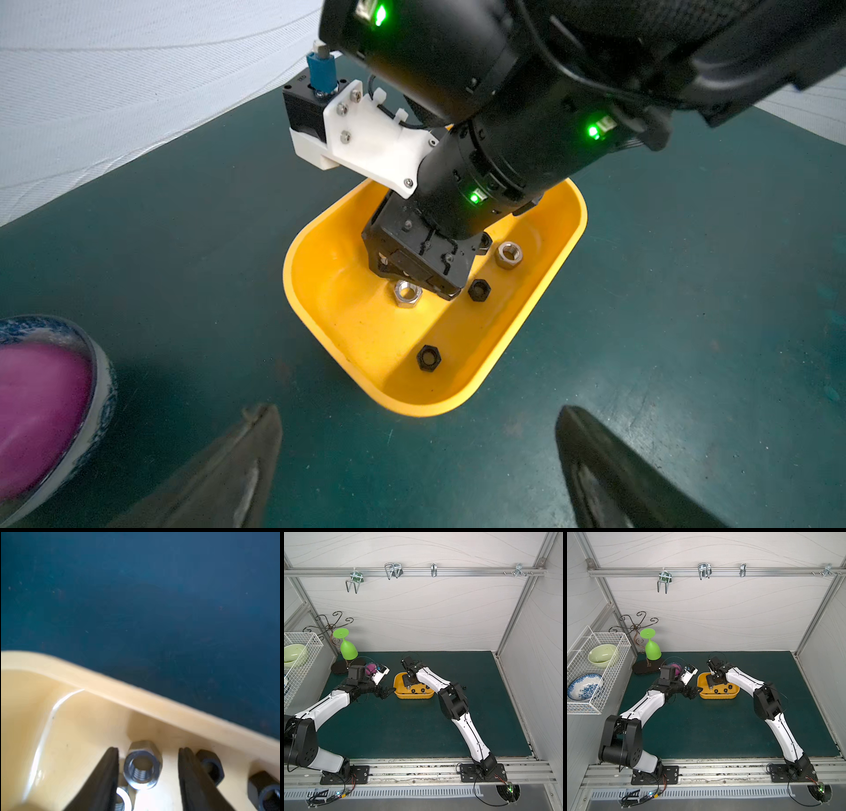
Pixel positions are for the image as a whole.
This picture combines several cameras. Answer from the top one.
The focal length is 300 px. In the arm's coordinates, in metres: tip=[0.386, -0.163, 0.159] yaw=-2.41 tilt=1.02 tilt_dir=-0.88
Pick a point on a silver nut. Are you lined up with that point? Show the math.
Silver nut: at (406, 294)
Where the gripper would land if lowered vertically: (405, 437)
Offset right in the picture ≈ -0.001 m
Offset up in the picture ≈ 0.107 m
Picture right, in the arm's axes = (cos(yaw), sin(yaw)) = (cos(-2.41), sin(-2.41)) = (-0.744, -0.668)
Picture up, in the arm's axes = (-sin(yaw), cos(yaw)) = (0.668, -0.744)
Move = offset right * picture right + offset up * picture up = -0.001 * (-0.744, -0.668) + 0.107 * (0.668, -0.744) = (0.072, -0.079) m
New position = tip + move = (0.386, -0.163) + (0.072, -0.079) = (0.458, -0.242) m
Distance to move = sqrt(0.072^2 + (-0.079)^2) = 0.107 m
Lined up (within 0.02 m)? 0.107 >= 0.02, so no
